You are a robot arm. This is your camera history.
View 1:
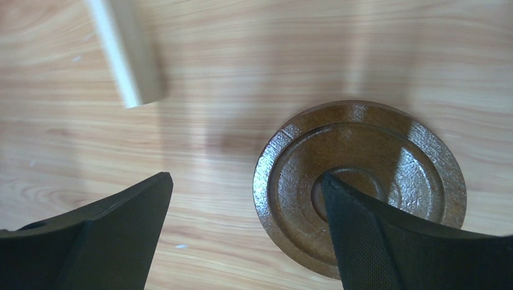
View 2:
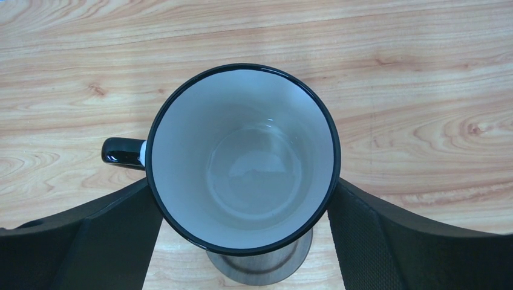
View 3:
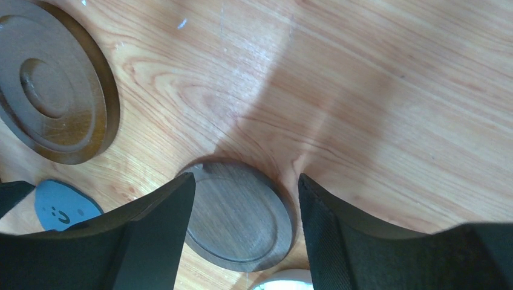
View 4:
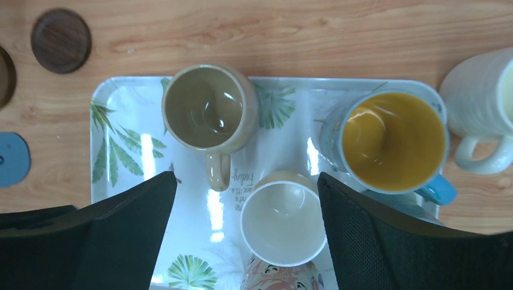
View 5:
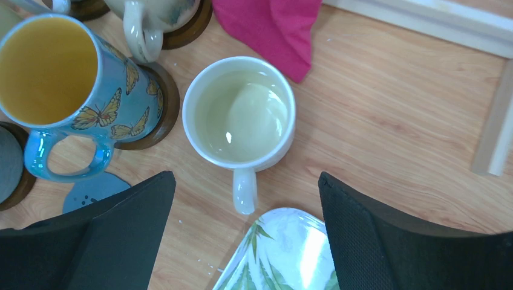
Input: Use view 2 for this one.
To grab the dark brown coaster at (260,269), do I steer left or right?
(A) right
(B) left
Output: A
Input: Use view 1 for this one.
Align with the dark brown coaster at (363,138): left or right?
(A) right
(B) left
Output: A
